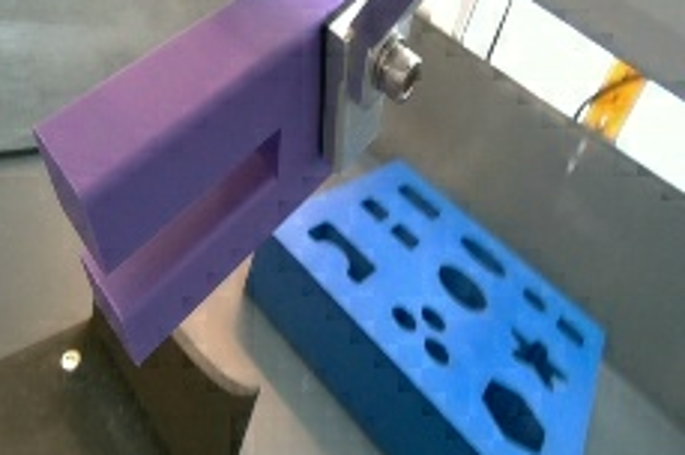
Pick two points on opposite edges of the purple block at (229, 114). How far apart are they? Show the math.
Real size: about 5.6 cm
Opposite edges: (181, 37), (290, 212)
Apparent size = sqrt((290 - 181)^2 + (212 - 37)^2) = 206 px
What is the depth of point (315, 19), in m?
0.122
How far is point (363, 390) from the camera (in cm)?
30.7
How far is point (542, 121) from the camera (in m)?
0.518
